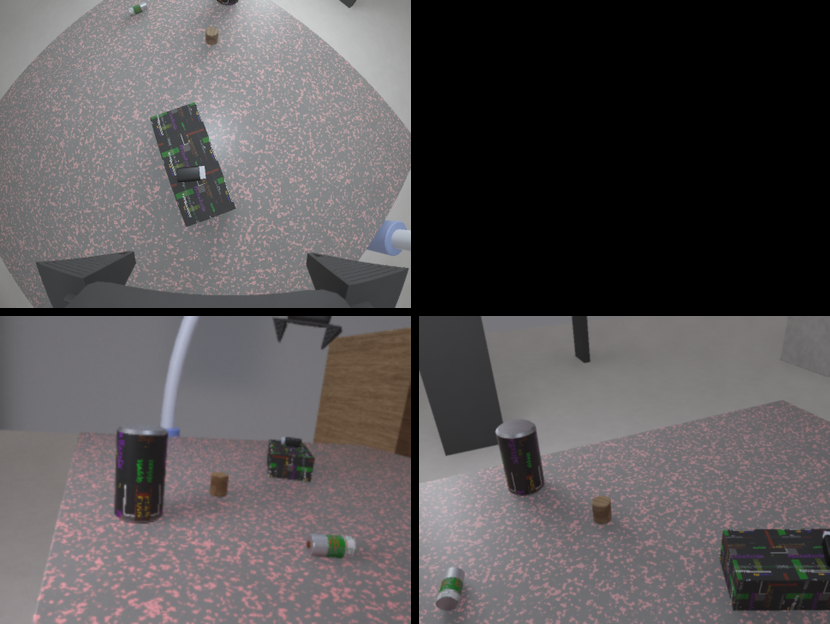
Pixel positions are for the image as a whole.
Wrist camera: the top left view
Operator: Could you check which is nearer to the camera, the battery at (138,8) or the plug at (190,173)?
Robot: plug
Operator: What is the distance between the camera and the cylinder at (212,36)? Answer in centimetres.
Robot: 45.7
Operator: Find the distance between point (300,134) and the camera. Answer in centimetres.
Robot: 44.3
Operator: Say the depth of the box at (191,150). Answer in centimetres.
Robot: 38.6
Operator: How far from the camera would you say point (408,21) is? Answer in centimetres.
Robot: 133.7
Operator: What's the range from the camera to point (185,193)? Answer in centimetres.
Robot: 37.1
